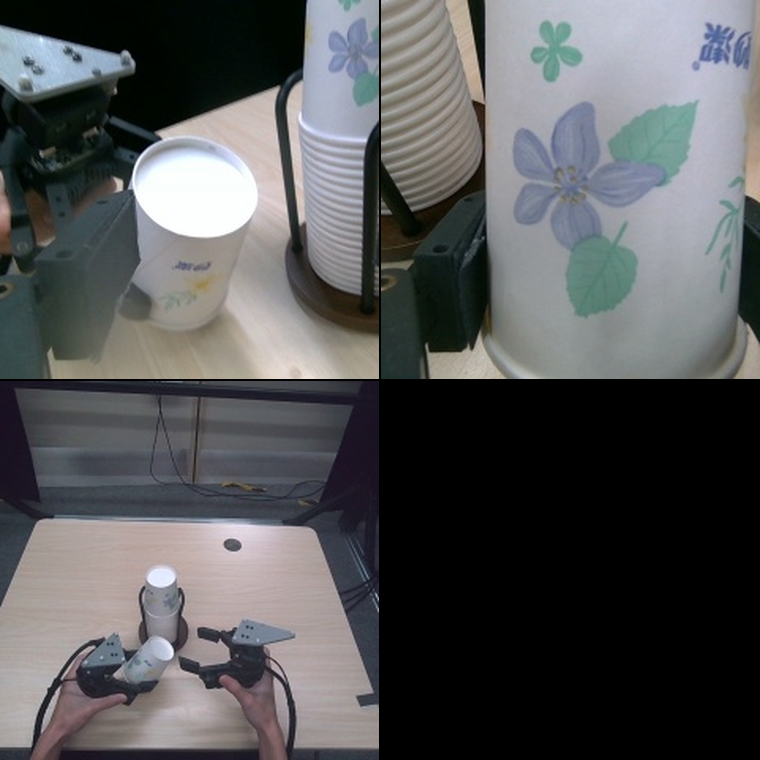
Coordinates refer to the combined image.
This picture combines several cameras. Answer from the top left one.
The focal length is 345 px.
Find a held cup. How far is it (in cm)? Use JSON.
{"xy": [190, 229], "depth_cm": 13.2}
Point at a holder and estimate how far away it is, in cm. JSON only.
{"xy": [370, 209], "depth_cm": 15.3}
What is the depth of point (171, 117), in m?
1.11
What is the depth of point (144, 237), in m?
0.14
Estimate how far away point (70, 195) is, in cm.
19.2
